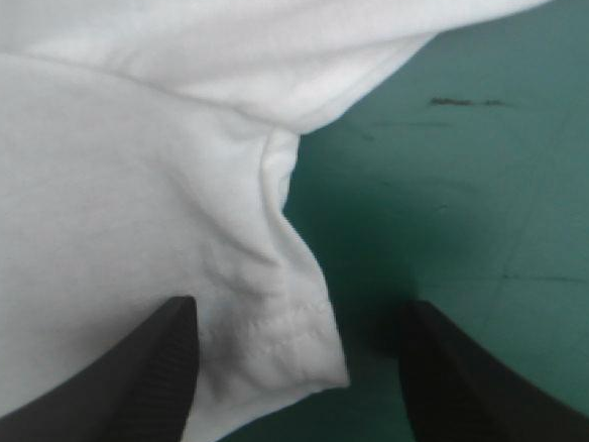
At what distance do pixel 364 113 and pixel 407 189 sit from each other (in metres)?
0.021

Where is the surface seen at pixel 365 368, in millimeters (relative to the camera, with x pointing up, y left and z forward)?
(-38, -18, 130)

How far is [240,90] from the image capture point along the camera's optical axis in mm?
106

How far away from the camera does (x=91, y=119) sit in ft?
0.350

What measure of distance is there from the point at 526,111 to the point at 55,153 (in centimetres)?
10.5

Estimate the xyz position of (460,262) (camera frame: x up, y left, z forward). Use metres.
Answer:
(-0.010, -0.041, 0.123)

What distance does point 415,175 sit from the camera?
0.382 feet

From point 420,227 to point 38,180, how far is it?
88mm

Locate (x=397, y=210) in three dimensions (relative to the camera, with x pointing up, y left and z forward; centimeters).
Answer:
(0.3, -2.5, 11.9)

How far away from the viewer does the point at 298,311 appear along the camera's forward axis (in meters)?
0.120

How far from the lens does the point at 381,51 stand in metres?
0.106

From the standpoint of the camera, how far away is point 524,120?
114 millimetres

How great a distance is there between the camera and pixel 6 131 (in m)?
0.107

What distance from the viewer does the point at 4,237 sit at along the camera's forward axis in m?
0.114

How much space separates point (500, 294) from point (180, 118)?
8.8cm

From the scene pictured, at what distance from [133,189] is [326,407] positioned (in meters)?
0.074

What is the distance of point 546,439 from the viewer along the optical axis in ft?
0.222

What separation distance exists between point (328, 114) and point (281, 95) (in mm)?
11
